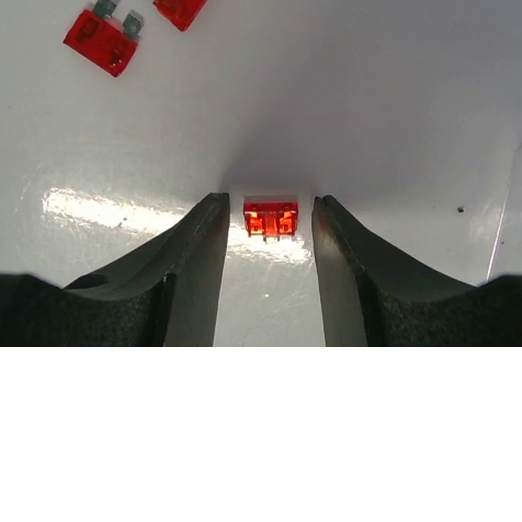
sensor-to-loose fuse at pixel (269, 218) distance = 15 cm
